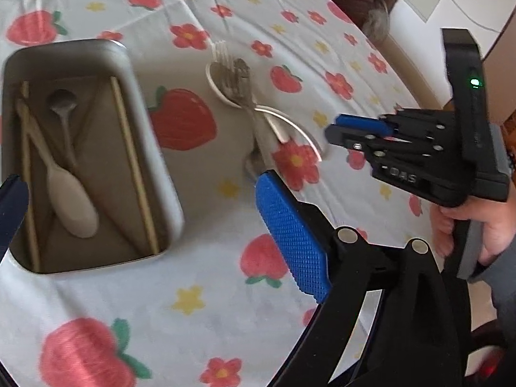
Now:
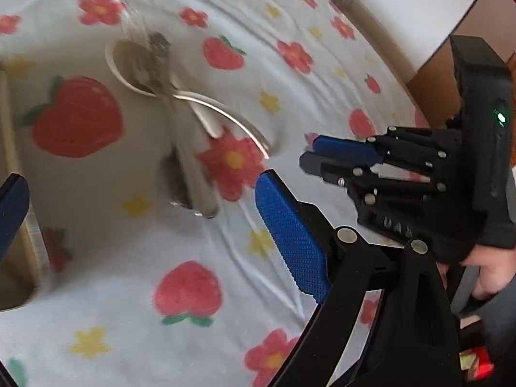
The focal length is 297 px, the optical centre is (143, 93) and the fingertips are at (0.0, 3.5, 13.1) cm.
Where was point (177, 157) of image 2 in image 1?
[260, 153]
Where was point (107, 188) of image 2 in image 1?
[207, 174]
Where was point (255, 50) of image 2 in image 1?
[309, 78]
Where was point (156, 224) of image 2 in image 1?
[243, 204]
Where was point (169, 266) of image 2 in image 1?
[252, 236]
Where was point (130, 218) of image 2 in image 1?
[224, 198]
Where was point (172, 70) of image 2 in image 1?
[252, 89]
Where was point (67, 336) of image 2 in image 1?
[170, 294]
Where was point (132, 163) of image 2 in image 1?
[225, 156]
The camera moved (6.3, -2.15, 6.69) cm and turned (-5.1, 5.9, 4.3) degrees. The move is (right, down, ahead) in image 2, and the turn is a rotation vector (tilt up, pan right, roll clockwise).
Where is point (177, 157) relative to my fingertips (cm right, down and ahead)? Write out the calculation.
Match in image 1: (260, 153)
Lens distortion: too large to triangulate
Depth ~ 23.3 cm
Right of the camera ~ 2.8 cm
Down from the camera ~ 5.1 cm
Offset = (right, down, depth) - fingertips = (2.8, 5.1, 23.3) - (0.0, 3.5, 13.1) = (2.8, 1.6, 10.2) cm
Is that point where the fingertips would close? no
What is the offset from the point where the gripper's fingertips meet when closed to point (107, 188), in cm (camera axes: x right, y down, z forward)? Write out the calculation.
Match in image 1: (207, 174)
Lens distortion: too large to triangulate
Depth ~ 21.1 cm
Right of the camera ~ -2.6 cm
Down from the camera ~ 7.0 cm
Offset = (right, down, depth) - fingertips = (-2.6, 7.0, 21.1) - (0.0, 3.5, 13.1) = (-2.6, 3.5, 8.0) cm
Is that point where the fingertips would close? no
